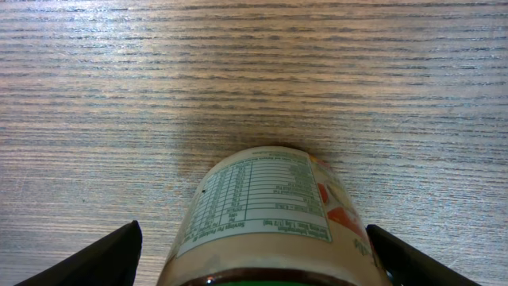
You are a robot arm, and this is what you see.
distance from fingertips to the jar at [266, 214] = 3.1 cm
